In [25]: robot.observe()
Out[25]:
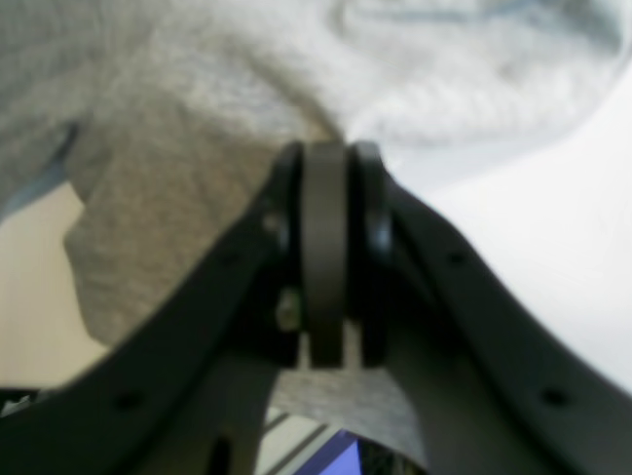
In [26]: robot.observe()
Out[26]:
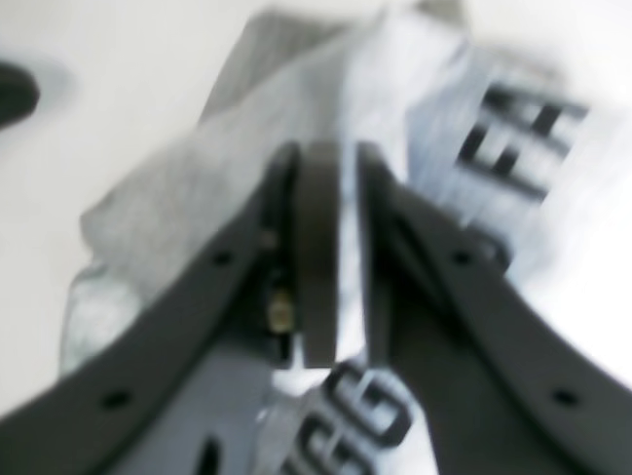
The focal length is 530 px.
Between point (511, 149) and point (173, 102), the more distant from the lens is point (173, 102).
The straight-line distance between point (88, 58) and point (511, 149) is 0.266 meters.
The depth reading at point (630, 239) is 0.214 meters.
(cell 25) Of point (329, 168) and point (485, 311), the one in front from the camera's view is point (485, 311).
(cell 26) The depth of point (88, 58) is 0.329 meters.
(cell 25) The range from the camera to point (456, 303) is 0.073 meters.
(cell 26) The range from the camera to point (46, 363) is 0.317 meters.
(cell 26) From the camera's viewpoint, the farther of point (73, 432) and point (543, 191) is point (543, 191).
